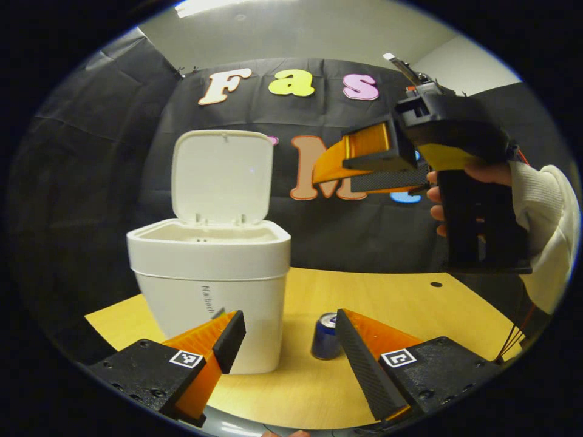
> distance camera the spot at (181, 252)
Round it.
17 centimeters
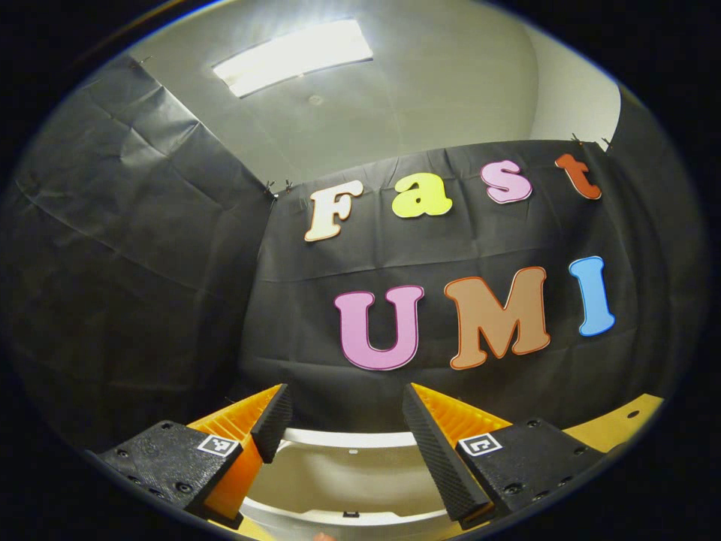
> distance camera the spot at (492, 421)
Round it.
8 centimeters
